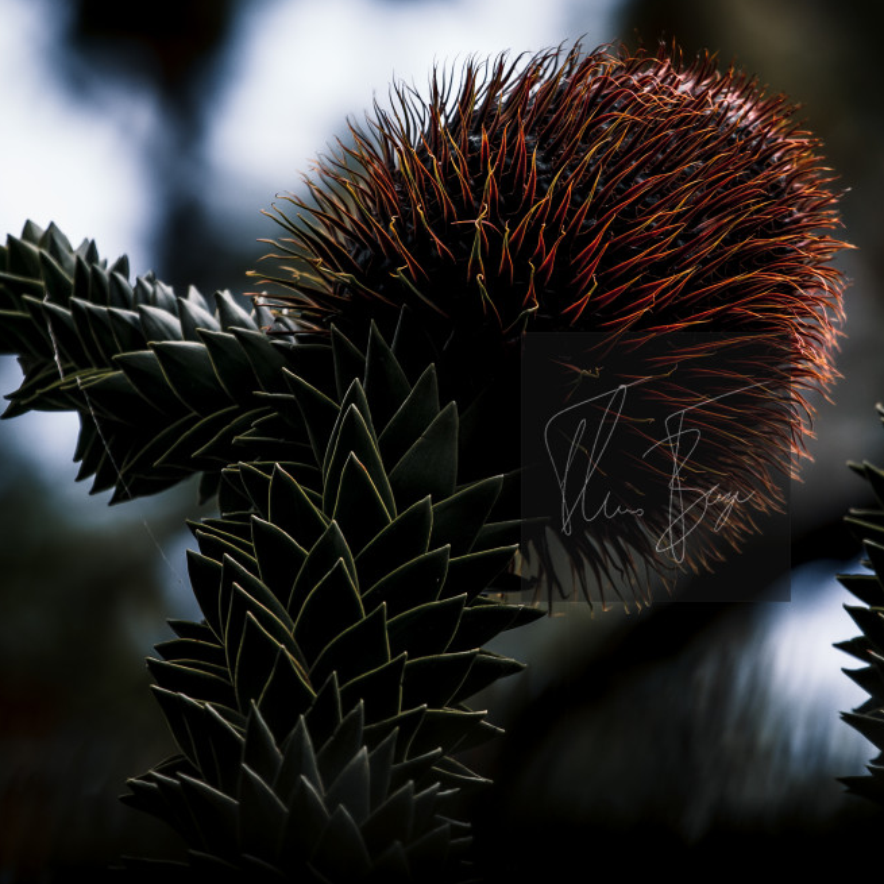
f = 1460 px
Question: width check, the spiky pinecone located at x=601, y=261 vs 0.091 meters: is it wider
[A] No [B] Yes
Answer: [B]

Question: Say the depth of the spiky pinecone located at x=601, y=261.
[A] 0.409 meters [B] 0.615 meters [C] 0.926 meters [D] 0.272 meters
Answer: [A]

